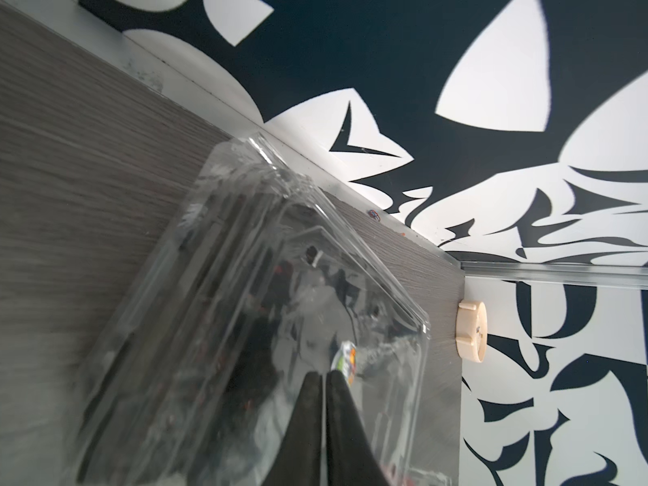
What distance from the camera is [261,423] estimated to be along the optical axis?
14.9 cm

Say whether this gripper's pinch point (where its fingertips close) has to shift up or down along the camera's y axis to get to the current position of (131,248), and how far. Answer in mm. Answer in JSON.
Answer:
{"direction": "up", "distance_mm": 45}

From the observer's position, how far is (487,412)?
65.2 cm

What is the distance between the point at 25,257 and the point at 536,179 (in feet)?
1.255

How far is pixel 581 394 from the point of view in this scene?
1.842ft

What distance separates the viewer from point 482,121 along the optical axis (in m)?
0.200

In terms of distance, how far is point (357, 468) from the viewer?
0.060m

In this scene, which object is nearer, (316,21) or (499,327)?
(316,21)

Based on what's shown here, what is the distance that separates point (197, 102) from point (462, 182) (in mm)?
265

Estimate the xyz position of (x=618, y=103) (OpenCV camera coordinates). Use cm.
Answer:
(18.7, -8.3, 17.2)

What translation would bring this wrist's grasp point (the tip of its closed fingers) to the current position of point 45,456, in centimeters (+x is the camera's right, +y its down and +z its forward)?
(-11.4, 3.5, 1.7)

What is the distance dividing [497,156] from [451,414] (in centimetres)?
52.3

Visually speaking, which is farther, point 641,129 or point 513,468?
point 513,468

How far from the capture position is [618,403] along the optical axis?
528mm

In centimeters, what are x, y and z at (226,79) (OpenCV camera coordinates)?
(-6.5, -10.2, 17.6)

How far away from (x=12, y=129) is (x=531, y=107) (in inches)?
10.98

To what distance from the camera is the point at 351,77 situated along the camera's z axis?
16.9 cm

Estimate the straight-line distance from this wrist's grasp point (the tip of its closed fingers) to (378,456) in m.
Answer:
0.113

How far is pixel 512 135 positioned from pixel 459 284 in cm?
48.1

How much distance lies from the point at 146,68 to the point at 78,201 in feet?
0.273

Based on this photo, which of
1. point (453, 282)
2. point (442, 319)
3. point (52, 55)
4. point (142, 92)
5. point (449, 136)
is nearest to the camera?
point (52, 55)

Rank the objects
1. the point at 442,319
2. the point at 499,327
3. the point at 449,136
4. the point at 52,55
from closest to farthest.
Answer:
the point at 52,55, the point at 449,136, the point at 442,319, the point at 499,327

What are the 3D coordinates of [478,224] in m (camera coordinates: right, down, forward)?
(0.239, -0.028, 0.424)

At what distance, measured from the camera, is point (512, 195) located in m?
0.318

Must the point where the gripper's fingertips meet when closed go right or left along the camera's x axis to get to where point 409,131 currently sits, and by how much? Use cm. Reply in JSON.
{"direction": "right", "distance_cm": 7.0}

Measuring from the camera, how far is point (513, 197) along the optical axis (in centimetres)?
32.1

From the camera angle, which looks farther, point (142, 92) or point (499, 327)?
point (499, 327)
